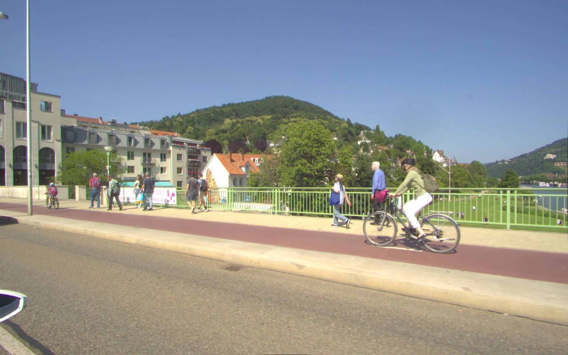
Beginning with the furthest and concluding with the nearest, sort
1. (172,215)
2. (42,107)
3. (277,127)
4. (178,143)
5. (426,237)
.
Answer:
1. (178,143)
2. (42,107)
3. (277,127)
4. (172,215)
5. (426,237)

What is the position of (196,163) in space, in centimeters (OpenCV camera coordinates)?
(-1956, -413, 6441)

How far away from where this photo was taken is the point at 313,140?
110 feet

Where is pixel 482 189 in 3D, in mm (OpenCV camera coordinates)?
(5376, 166, 7878)

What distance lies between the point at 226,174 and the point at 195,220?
46018 millimetres

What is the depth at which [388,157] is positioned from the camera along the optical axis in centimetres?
6290

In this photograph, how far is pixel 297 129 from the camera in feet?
120

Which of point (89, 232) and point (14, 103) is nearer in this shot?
point (89, 232)

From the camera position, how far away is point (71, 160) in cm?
4793

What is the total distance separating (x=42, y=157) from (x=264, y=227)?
168ft

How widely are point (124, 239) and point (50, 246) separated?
1602 millimetres

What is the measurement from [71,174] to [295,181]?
32.4 metres

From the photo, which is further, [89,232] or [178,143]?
[178,143]

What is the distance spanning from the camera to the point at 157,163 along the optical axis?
58467mm

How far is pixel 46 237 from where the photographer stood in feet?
27.6

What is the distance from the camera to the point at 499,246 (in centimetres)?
591

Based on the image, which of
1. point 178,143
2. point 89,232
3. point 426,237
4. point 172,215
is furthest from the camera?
point 178,143

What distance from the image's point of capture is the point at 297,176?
3354 cm

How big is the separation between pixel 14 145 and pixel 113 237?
157ft

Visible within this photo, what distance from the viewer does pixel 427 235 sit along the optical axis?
535 cm

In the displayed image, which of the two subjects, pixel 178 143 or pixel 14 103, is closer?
pixel 14 103

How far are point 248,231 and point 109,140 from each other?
178ft

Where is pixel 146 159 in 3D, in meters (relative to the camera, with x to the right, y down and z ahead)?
(-26.72, -4.41, 56.35)
